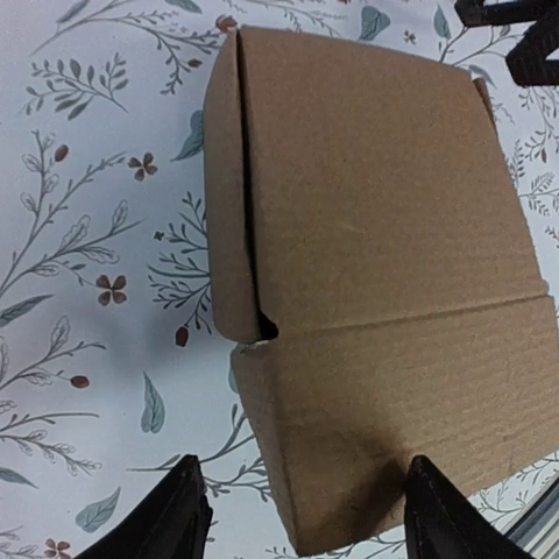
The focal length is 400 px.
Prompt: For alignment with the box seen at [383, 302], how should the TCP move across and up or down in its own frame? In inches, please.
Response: right by 0.8 inches / up by 1.5 inches

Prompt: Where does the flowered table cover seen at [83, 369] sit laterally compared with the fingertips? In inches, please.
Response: left by 3.7 inches

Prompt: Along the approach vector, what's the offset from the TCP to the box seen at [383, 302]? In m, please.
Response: 0.027 metres

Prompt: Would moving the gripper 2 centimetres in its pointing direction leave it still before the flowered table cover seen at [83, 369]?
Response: yes

